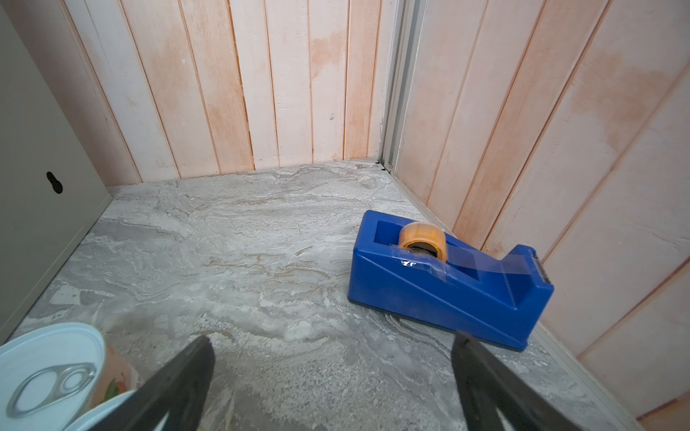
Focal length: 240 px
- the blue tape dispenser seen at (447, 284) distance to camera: 18.9 centimeters
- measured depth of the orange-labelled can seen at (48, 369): 13.1 centimeters
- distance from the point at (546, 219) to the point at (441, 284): 17.2 centimeters
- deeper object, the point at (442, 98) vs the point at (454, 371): the point at (442, 98)
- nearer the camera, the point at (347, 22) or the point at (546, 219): the point at (546, 219)
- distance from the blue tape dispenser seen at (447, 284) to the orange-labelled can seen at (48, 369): 25.5 centimeters
